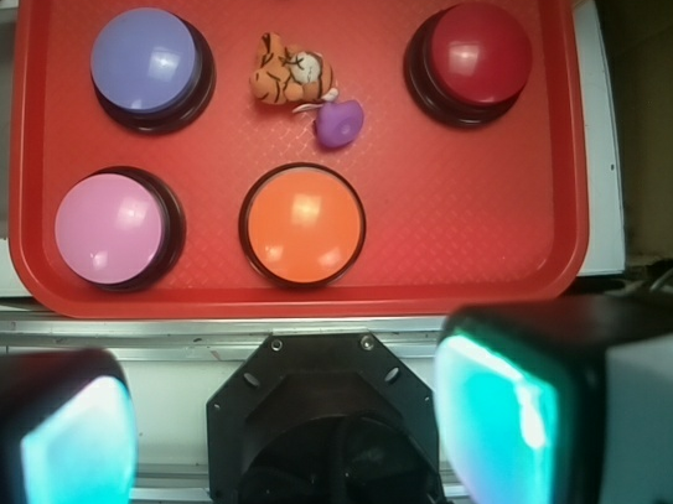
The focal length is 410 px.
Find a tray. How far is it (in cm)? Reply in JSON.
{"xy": [476, 213], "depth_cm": 29.2}
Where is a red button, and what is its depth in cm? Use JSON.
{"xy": [479, 63], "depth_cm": 25.8}
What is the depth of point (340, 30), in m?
0.30
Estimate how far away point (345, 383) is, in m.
0.24
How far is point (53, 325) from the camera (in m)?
0.29
